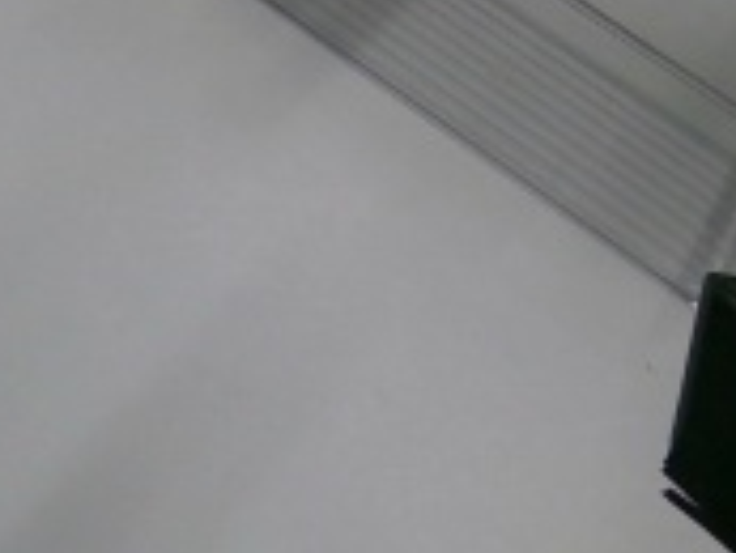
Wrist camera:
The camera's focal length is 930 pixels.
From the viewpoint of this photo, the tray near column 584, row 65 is 423 mm away.
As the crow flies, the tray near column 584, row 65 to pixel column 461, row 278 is 146 mm.
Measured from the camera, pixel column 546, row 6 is 441 mm away.
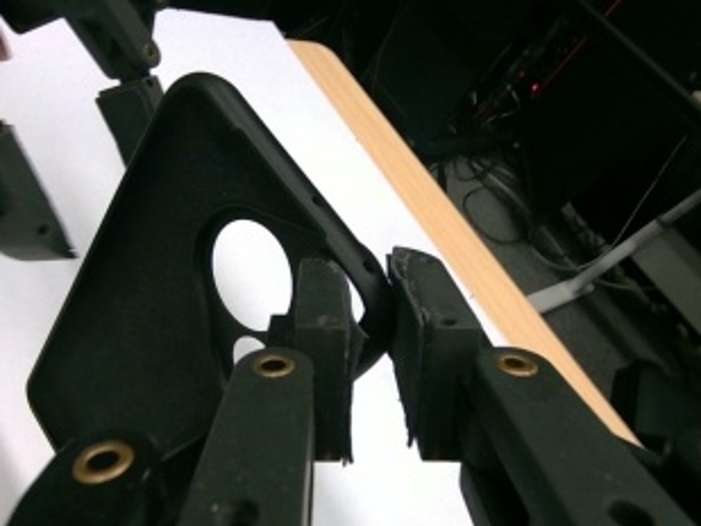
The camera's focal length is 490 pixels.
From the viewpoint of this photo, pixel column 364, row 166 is 489 mm away.
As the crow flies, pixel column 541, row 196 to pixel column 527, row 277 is 304 mm.
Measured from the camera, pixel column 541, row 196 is 1762 mm away.
